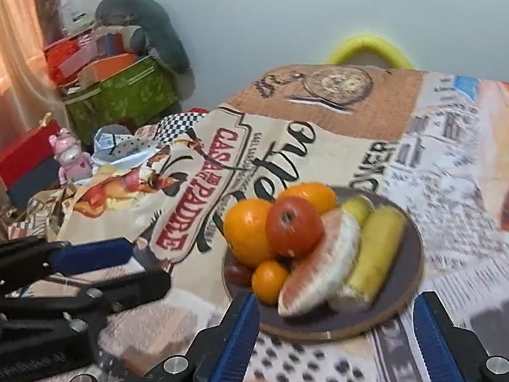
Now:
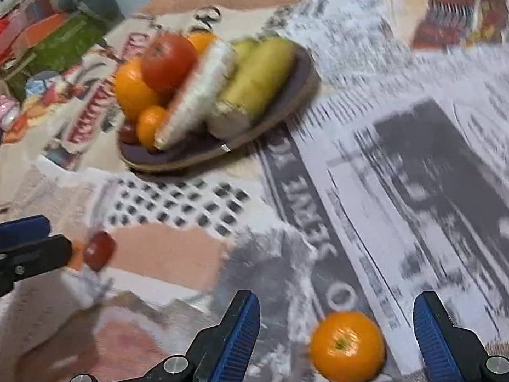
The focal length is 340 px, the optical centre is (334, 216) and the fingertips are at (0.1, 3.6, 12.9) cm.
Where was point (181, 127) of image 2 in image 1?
[309, 305]
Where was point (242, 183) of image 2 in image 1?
[358, 361]
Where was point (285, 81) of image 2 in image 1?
[395, 258]
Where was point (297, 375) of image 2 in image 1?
out of view
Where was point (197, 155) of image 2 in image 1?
[320, 330]
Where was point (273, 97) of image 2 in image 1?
[386, 278]
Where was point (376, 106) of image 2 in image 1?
[472, 299]
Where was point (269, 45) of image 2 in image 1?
[385, 218]
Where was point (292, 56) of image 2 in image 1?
[402, 231]
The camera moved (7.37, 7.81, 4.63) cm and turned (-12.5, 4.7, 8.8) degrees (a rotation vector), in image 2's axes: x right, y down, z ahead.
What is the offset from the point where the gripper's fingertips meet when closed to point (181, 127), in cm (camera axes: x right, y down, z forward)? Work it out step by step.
Same point in image 1: (309, 305)
Lens distortion: too large to triangulate
Depth by eye ≈ 21.8 cm
Right of the camera ≈ -10.8 cm
Down from the camera ≈ -6.3 cm
From the fingertips = (right, down, depth) - fingertips = (-10.8, -6.3, 21.8) - (0.1, 3.6, 12.9) = (-10.9, -9.9, 8.9) cm
Would closing now pinch that exact spot? no
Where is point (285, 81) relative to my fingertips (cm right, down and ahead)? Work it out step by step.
Same point in image 1: (395, 258)
Lens distortion: too large to triangulate
Depth by eye ≈ 27.3 cm
Right of the camera ≈ -4.1 cm
Down from the camera ≈ -11.6 cm
From the fingertips = (right, down, depth) - fingertips = (-4.1, -11.6, 27.3) - (0.1, 3.6, 12.9) = (-4.2, -15.2, 14.4) cm
Would closing now pinch that exact spot? no
